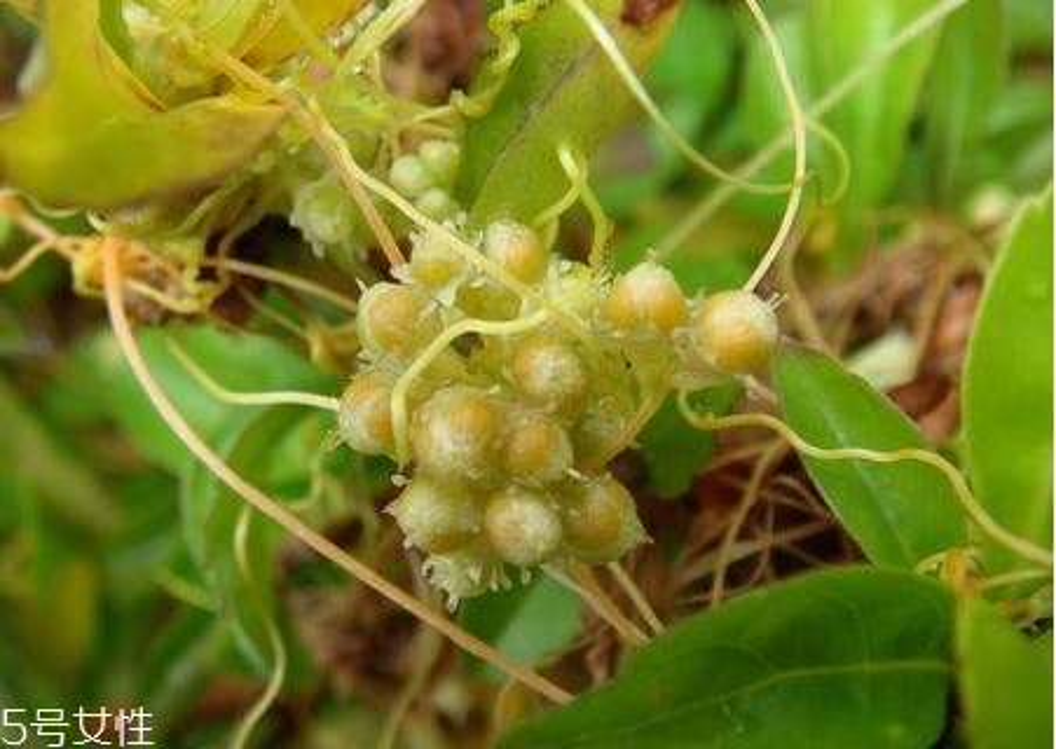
[request] gripper aperture needed for the cluster of round seed capsule, in millimeters? A rough figure will do. Just the number.
[reply] 13
[request] Depth reading at the pale yellow fruit at <734, 331>, in millimeters? A rough figure will do. Just the number.
[reply] 95
